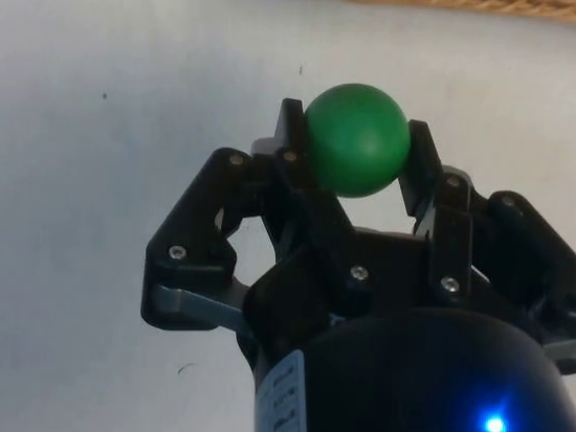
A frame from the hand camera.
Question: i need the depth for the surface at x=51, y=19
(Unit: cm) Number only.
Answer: 34.4

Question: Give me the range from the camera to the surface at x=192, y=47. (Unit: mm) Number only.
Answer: 359

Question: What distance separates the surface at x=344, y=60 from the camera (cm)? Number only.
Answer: 37.1

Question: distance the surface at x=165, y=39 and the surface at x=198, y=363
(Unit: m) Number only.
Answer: 0.250

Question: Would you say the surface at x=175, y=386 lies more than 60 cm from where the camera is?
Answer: no

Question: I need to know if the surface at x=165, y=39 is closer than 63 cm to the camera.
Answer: yes

